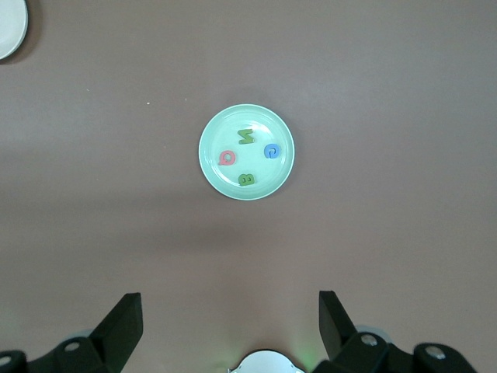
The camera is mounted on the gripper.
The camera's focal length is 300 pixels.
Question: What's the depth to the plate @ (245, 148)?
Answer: The plate @ (245, 148) sits 25.2 inches from the camera.

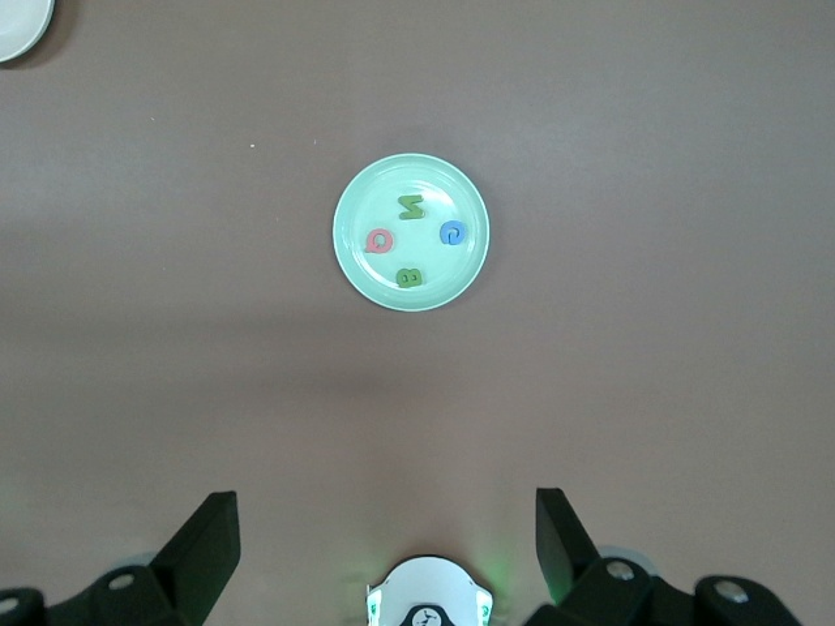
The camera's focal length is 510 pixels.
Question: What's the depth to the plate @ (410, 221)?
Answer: The plate @ (410, 221) sits 25.8 inches from the camera.

